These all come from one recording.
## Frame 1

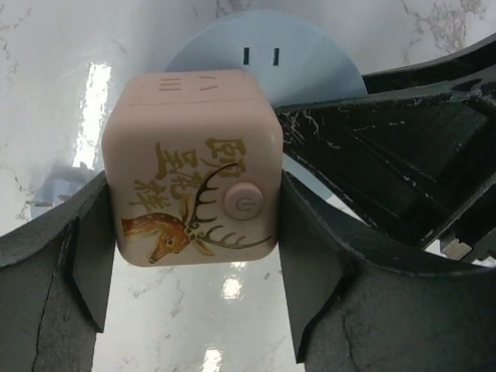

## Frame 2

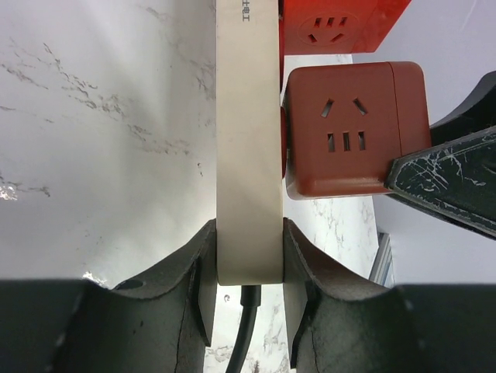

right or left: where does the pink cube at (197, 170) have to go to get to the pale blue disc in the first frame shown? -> right
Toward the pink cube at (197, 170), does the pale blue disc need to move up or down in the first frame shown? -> down
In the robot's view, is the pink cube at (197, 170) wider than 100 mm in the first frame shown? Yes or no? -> no
